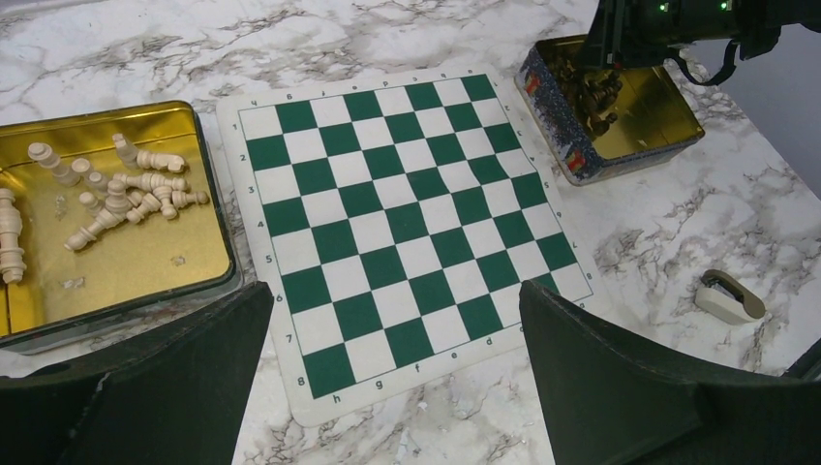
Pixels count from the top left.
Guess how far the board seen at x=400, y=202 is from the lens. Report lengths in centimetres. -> 43 centimetres
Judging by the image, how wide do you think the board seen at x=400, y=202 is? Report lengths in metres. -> 0.33 metres
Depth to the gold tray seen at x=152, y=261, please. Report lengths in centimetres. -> 36 centimetres
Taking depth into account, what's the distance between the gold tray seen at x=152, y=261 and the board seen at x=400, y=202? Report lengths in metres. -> 0.23 metres
